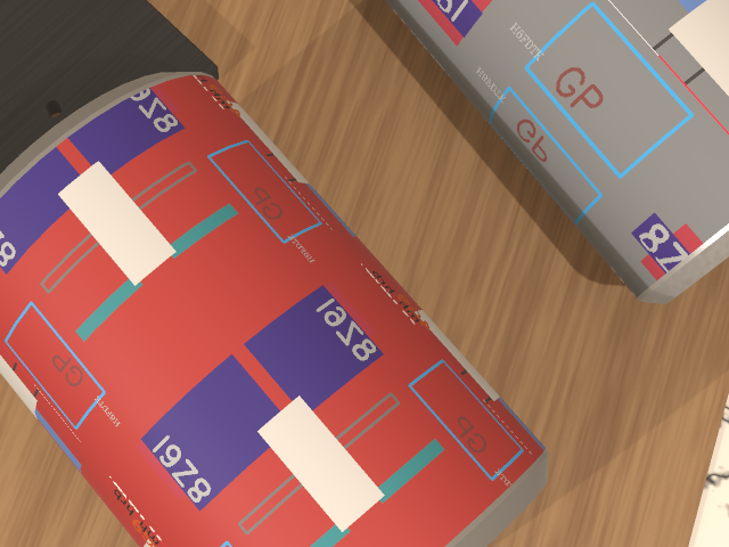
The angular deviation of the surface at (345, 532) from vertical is 76°.
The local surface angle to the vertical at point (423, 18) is 6°.
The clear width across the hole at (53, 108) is 0.4 cm.
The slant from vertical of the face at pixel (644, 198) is 35°.
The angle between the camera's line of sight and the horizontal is 74°.
